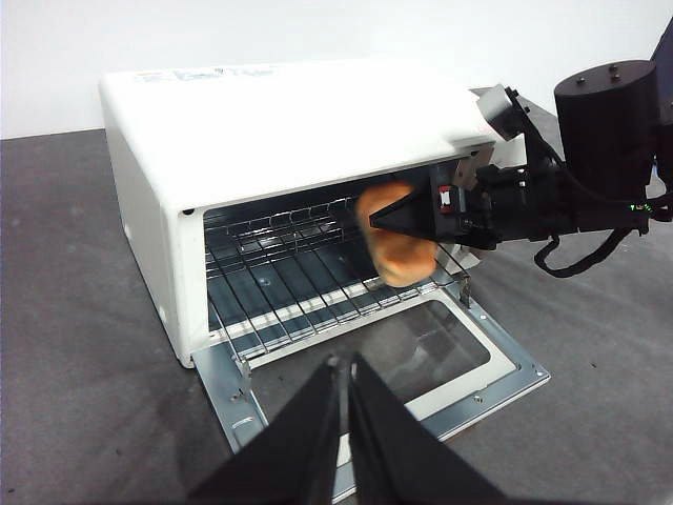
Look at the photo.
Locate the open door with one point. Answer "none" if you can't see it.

column 422, row 357

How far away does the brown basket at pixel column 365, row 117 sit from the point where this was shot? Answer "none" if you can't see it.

none

